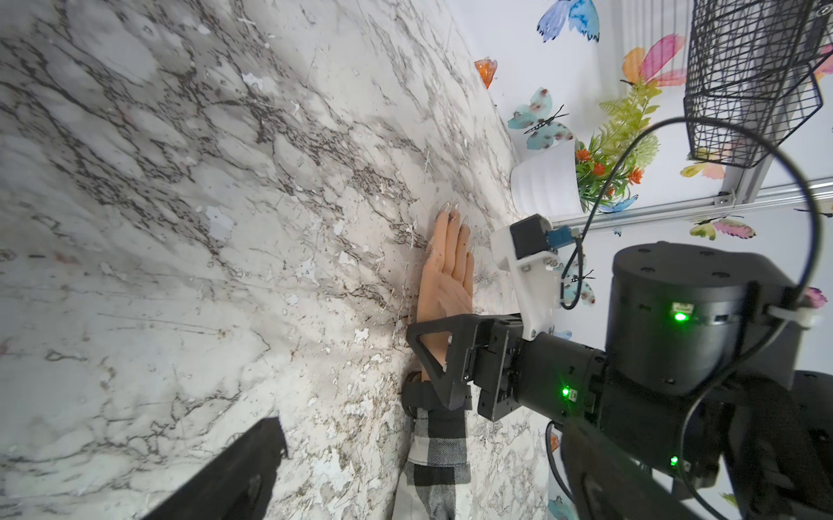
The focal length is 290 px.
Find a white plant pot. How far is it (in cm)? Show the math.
Pixel: (542, 181)
Endpoints: (510, 185), (575, 178)
Apparent span = √((575 − 510)² + (185 − 178)²) = 65 px
Physical span ≈ 11.5 cm
Depth = focal length × physical span / apparent span = 290 × 11.5 / 65 = 51.3 cm
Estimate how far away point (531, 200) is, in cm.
56.6
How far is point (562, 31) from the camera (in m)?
0.446
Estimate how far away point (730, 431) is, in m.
0.128
